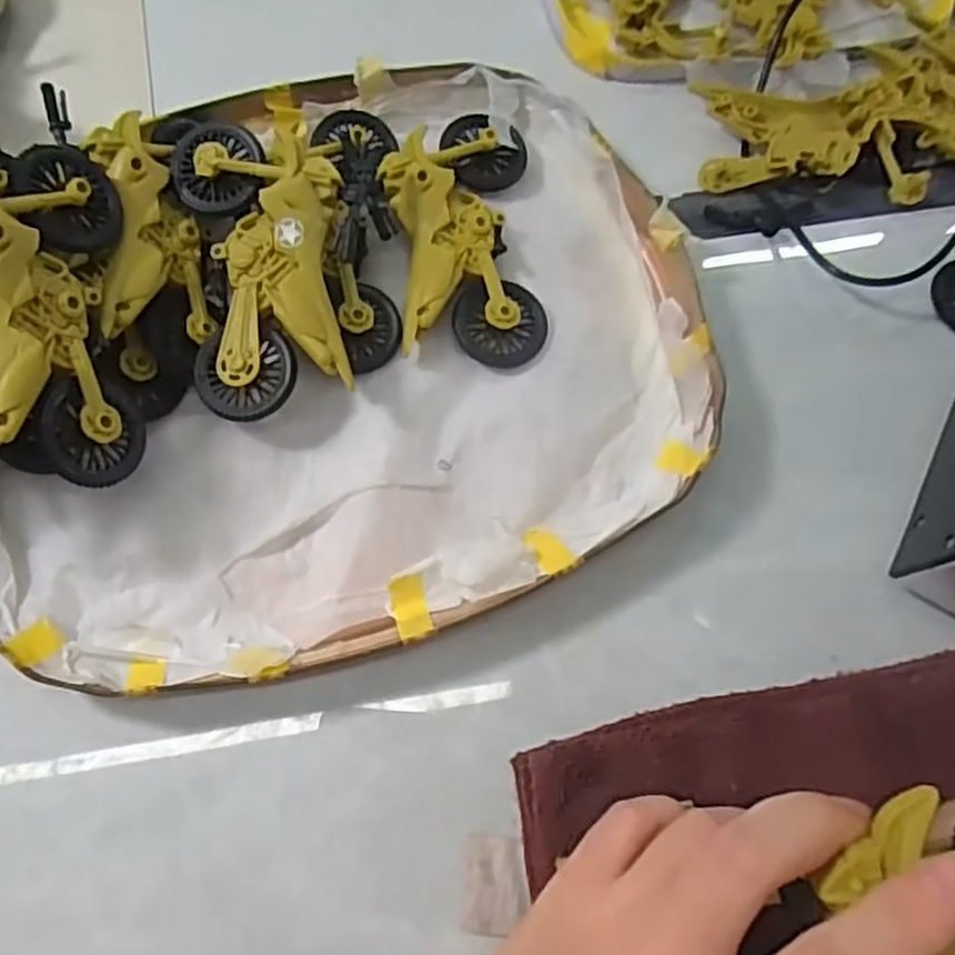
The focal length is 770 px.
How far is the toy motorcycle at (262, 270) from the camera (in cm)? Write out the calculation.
Opposite edges: (275, 123), (290, 393)
Physical size ≈ 10.6 cm
Apparent size = √((290 - 275)² + (393 - 123)²) = 270 px
Depth = focal length · physical size / apparent size = 770 · 10.6 / 270 = 30.2 cm
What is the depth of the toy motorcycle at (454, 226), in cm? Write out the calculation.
Opposite edges: (463, 117), (497, 370)
Physical size ≈ 10.7 cm
Apparent size = √((497 - 463)² + (370 - 117)²) = 255 px
Depth = focal length · physical size / apparent size = 770 · 10.7 / 255 = 32.3 cm
